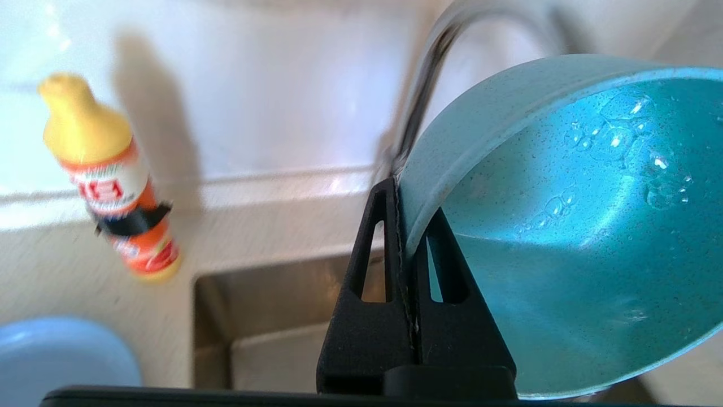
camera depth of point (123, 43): 13.7 inches
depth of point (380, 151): 21.0 inches
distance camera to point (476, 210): 6.4 inches
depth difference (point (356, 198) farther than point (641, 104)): 16.9 inches
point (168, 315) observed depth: 15.7 inches
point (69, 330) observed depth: 14.2 inches
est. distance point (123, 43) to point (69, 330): 11.2 inches
